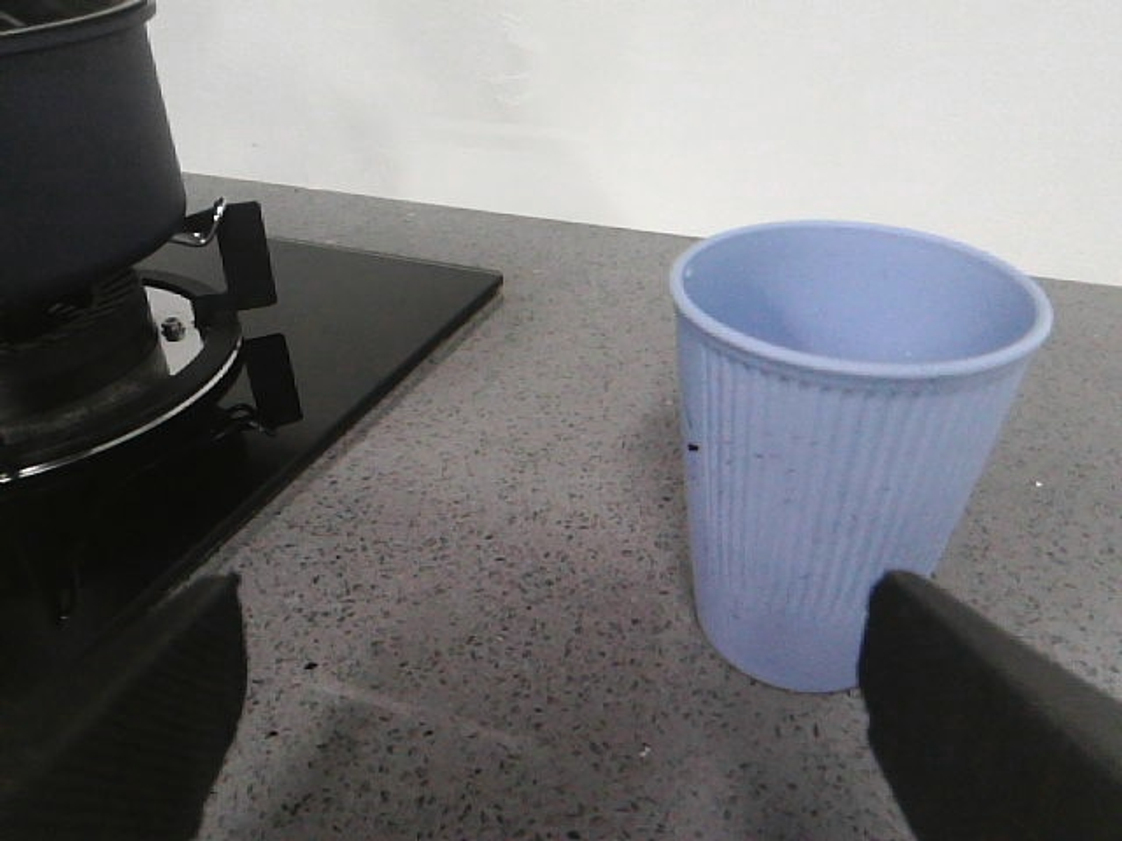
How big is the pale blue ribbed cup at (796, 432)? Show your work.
Actual span ~ 12.2 cm
Edges: (703, 628), (895, 228)
Span in pixels = sqrt((895 - 703)**2 + (628 - 228)**2) = 444 px
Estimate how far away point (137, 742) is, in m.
0.079
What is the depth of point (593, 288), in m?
0.460
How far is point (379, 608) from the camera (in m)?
0.262
